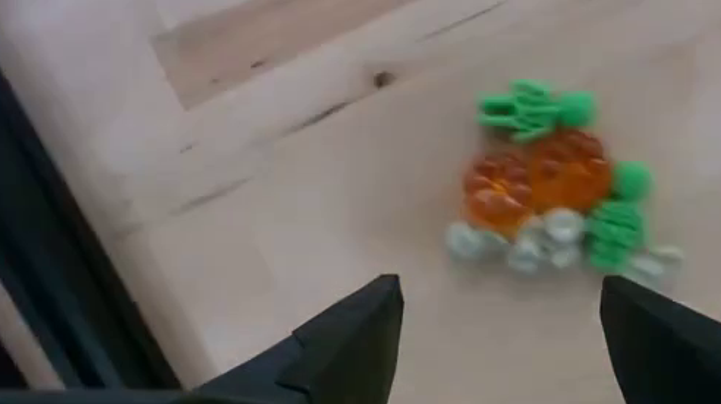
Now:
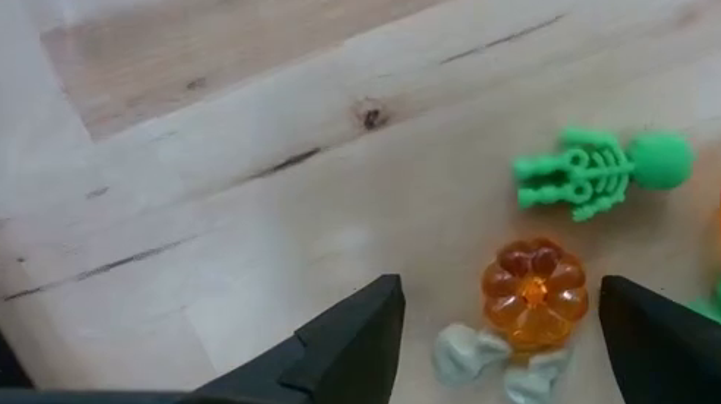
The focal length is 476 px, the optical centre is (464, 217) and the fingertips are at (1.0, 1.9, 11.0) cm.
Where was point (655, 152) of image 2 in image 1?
[571, 102]
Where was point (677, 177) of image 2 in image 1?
[585, 119]
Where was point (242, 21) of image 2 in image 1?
[290, 17]
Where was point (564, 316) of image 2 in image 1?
[522, 203]
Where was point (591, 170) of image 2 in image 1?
[529, 108]
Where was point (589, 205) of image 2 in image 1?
[529, 132]
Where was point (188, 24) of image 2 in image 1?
[254, 22]
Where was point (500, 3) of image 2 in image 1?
out of view
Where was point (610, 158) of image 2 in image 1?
[542, 101]
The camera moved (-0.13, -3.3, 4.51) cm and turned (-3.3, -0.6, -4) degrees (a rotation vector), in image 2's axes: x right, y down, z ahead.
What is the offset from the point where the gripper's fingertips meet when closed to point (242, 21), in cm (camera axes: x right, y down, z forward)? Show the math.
Match in image 1: (290, 17)
Lens distortion: small
With the camera's turn undone = (290, 17) rotated by (3.3, 0.6, 4) degrees = (307, -27)
Disparity in x = 307 - 242 = 65 px
Pixels from centre = 307 - 464 = -157 px
Depth = (focal length * move right - pixels from centre * move ahead) / disparity = (476 * (-0.13) - (-157) * 4.51) / 65 = (-61.88 - (-708.07)) / 65 = 646.19 / 65 = 9.9 cm
Right of the camera = (x - centre x) * depth / focal length = (242 - 464) * 9.9 / 476 = -4.6 cm
Down from the camera = (y - centre y) * depth / focal length = (21 - 217) * 9.9 / 476 = -4.1 cm
Offset = (right, down, depth) - fingertips = (-4.6, -4.1, 9.9) - (1.0, 1.9, 11.0) = (-5.6, -6.0, -1.1) cm
Between the fingers? no
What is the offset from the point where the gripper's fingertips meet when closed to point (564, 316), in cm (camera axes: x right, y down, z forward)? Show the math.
Match in image 1: (522, 203)
Lens distortion: small
With the camera's turn undone = (522, 203) rotated by (3.3, 0.6, 4) degrees = (529, 180)
Disparity in y = 180 - 316 = -136 px
Pixels from centre = 180 - 217 = -37 px
Depth = (focal length * move down - pixels from centre * move ahead) / disparity = (476 * (-3.3) - (-37) * 4.51) / (-136) = (-1570.8 - (-166.87)) / (-136) = -1403.93 / (-136) = 10.3 cm
Right of the camera = (x - centre x) * depth / focal length = (564 - 464) * 10.3 / 476 = 2.2 cm
Down from the camera = (y - centre y) * depth / focal length = (316 - 217) * 10.3 / 476 = 2.1 cm
Offset = (right, down, depth) - fingertips = (2.2, 2.1, 10.3) - (1.0, 1.9, 11.0) = (1.2, 0.2, -0.7) cm
Between the fingers? yes
